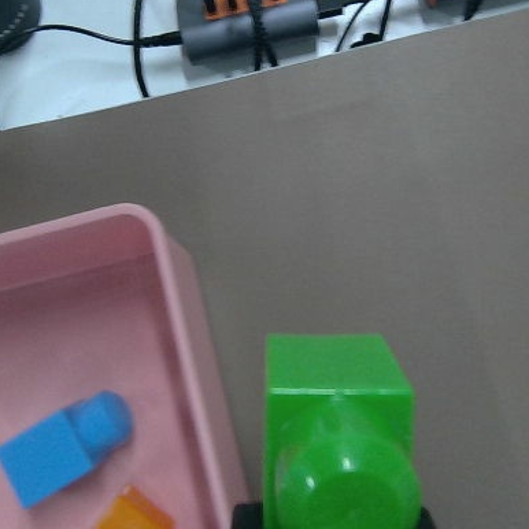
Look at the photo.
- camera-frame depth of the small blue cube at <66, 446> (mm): 296
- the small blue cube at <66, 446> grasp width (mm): 32
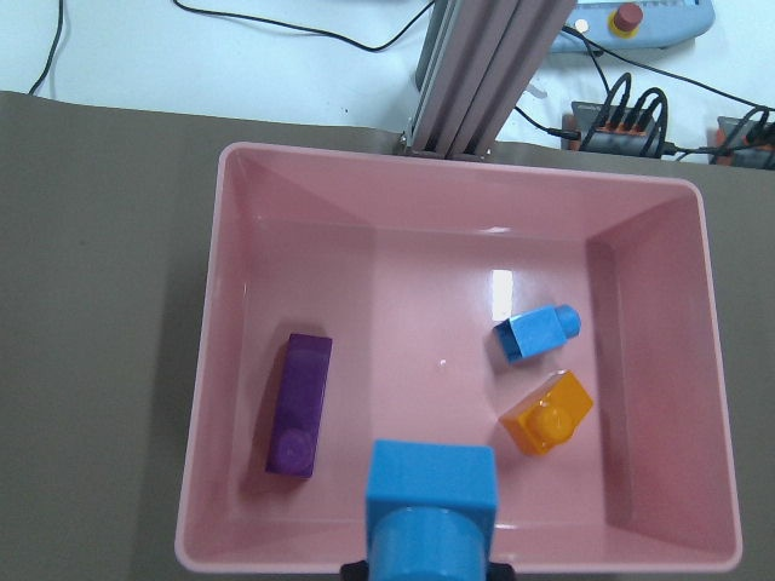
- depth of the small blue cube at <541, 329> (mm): 420
